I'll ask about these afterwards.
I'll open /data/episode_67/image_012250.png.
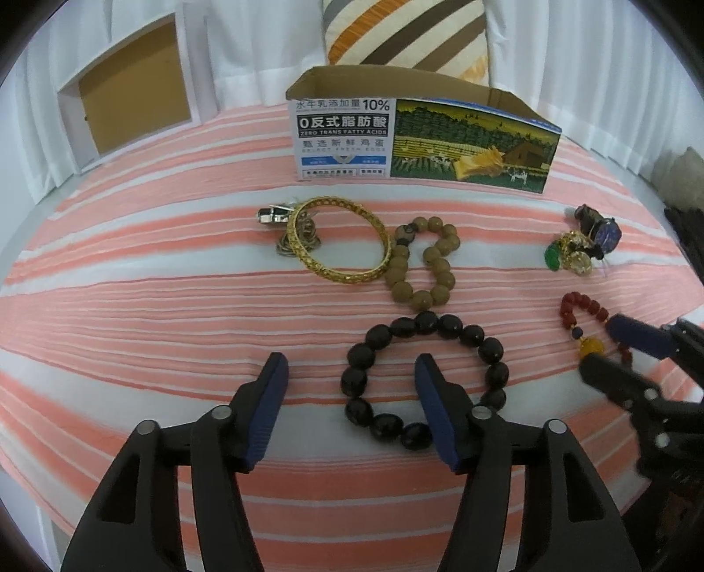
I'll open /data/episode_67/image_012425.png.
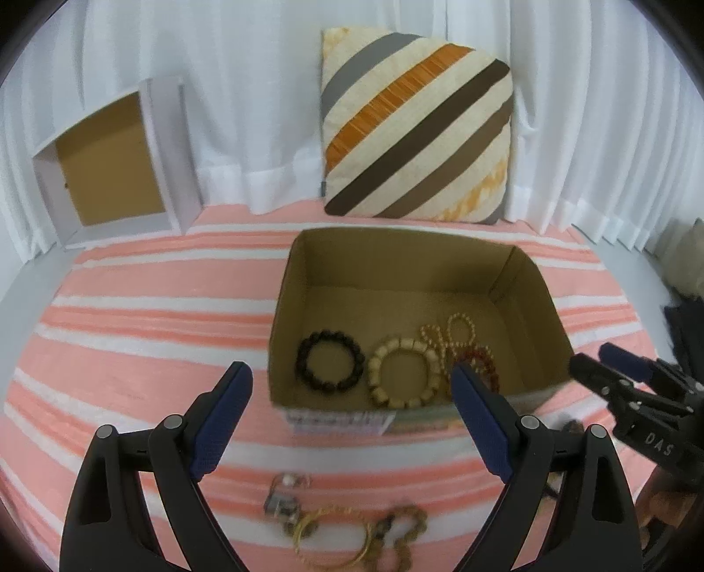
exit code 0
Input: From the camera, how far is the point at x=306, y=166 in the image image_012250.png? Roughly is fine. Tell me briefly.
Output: I'd say 9in.
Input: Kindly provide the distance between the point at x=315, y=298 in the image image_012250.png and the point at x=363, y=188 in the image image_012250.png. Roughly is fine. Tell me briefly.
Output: approx 5in
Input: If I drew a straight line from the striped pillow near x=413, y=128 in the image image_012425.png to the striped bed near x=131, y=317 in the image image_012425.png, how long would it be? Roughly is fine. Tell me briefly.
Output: Just about 21in.
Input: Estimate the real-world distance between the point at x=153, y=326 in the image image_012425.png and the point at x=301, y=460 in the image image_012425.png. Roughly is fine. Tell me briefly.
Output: Somewhere around 10in.
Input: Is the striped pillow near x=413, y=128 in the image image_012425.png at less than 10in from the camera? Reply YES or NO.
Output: NO
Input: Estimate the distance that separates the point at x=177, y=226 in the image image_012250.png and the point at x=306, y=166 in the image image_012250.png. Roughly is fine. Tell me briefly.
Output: They're about 5in apart.
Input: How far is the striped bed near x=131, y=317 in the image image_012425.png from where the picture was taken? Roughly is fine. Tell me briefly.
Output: Around 12in.
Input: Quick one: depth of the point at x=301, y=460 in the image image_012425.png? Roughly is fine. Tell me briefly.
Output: It's 8in away.
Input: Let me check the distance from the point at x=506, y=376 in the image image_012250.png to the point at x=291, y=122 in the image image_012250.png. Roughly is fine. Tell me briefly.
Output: About 9in apart.
